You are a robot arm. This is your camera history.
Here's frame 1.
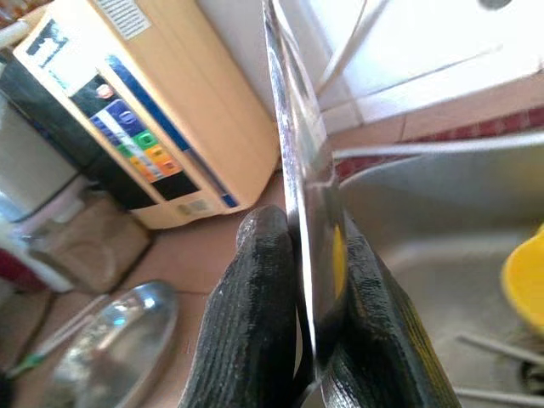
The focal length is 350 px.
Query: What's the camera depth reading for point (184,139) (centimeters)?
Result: 35.5cm
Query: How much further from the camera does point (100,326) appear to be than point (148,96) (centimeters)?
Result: 5.5cm
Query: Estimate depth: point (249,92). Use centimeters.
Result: 45.0cm
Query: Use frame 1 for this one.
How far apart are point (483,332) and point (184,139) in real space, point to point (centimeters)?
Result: 35.7cm
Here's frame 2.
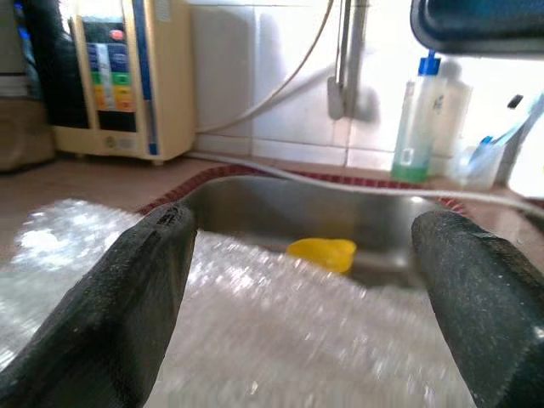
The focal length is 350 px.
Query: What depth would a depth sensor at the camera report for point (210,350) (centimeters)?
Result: 19.8cm
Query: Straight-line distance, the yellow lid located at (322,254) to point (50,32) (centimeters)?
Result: 54.9cm
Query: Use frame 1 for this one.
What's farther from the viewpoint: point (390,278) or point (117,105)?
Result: point (117,105)
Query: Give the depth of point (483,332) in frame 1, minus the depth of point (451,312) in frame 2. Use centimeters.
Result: 25.1cm
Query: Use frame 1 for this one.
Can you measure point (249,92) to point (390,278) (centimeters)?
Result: 41.8cm
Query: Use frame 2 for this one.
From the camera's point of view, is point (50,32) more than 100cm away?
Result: no
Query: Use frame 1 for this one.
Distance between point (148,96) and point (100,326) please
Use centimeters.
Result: 26.2cm
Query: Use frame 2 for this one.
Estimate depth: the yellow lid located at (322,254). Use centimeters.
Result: 54.8cm
